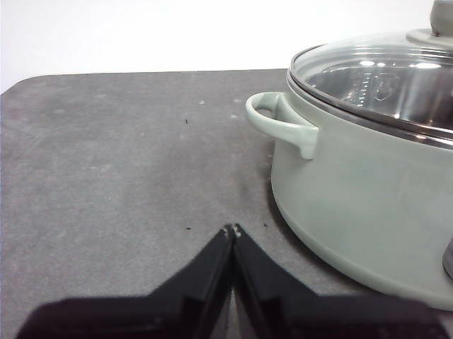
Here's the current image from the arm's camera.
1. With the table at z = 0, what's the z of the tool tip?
11.9 cm
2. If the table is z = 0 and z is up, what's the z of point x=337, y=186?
8.9 cm
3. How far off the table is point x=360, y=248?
5.0 cm
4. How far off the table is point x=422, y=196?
10.3 cm
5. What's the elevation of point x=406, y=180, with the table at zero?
11.0 cm
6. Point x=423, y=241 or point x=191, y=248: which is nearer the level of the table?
point x=191, y=248
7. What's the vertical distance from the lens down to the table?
21.5 cm
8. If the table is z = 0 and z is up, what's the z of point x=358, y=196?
8.9 cm
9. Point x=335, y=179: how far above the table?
9.3 cm
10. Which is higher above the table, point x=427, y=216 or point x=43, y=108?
point x=427, y=216
